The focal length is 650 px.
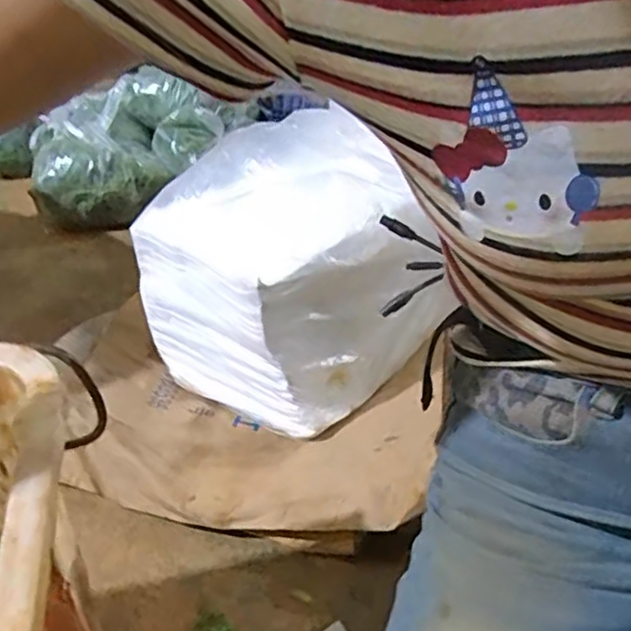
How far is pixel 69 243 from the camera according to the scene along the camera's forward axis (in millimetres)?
1507

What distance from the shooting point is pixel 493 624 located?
412 mm

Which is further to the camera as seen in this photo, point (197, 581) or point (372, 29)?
point (197, 581)

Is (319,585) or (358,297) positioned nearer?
(319,585)

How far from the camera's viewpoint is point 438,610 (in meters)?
0.439

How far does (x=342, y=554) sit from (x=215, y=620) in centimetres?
15.9

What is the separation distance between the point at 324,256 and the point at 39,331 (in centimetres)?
66.8

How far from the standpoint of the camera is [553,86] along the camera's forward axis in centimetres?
20.6

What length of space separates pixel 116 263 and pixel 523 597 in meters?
1.158

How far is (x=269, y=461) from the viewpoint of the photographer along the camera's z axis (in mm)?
861

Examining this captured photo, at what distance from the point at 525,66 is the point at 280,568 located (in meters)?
0.672

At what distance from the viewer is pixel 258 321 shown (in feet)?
2.668

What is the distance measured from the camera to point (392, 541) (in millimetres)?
744

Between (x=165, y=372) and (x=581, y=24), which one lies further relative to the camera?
(x=165, y=372)

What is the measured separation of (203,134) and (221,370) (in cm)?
86.3

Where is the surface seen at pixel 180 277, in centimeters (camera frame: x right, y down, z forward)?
(-19.1, -5.4, 91.6)

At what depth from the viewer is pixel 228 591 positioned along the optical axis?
0.727m

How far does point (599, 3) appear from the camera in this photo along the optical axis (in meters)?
0.189

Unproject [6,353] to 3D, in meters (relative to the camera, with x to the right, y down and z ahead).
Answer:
(-0.234, 0.029, 0.490)

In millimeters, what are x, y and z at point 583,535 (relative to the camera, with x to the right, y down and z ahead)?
(173, 142, 416)

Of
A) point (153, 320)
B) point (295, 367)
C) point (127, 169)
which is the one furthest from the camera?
point (127, 169)

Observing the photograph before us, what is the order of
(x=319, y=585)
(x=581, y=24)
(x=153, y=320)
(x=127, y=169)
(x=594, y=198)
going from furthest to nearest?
(x=127, y=169)
(x=153, y=320)
(x=319, y=585)
(x=594, y=198)
(x=581, y=24)

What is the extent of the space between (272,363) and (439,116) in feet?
2.169
